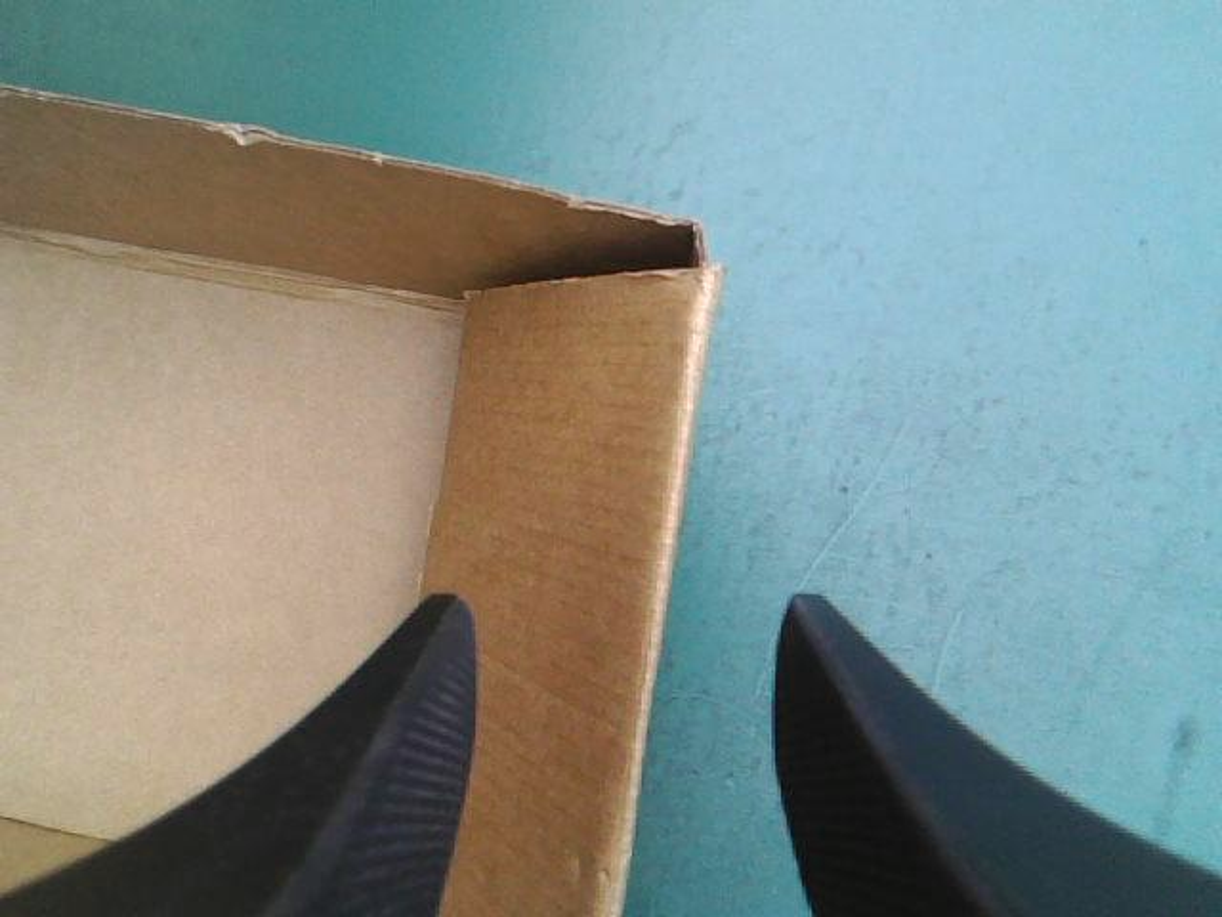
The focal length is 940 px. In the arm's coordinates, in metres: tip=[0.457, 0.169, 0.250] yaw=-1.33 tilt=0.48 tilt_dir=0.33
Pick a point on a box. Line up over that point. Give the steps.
Box: pixel (319, 386)
Where the gripper would land: (627, 621)
Gap right in the picture ~ -0.099 m
Gap up in the picture ~ 0.059 m
Picture right, in the arm's axes = (cos(yaw), sin(yaw)) = (cos(-1.33), sin(-1.33)) = (0.238, -0.971)
Picture up, in the arm's axes = (-sin(yaw), cos(yaw)) = (0.971, 0.238)
Move = gap right * picture right + gap up * picture up = -0.099 * (0.238, -0.971) + 0.059 * (0.971, 0.238) = (0.034, 0.110) m
Target = tip + move = (0.457, 0.169) + (0.034, 0.110) = (0.491, 0.279) m
Distance to move = sqrt(0.034**2 + 0.110**2) = 0.115 m
Lined up before the move (within 0.02 m)? 0.115 >= 0.02, so no
